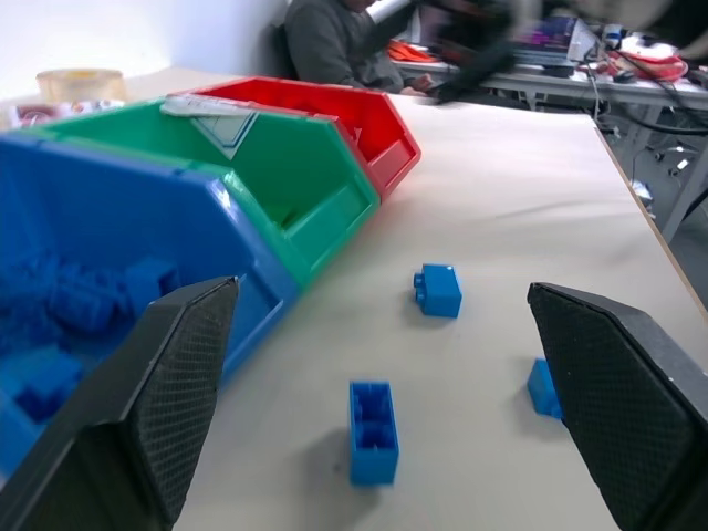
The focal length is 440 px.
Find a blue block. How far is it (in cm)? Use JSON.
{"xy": [372, 420], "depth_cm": 16.7}
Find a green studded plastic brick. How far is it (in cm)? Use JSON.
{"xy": [318, 216], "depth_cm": 24.3}
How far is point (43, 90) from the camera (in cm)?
47.7
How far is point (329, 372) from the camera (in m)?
0.204
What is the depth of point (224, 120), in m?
0.305
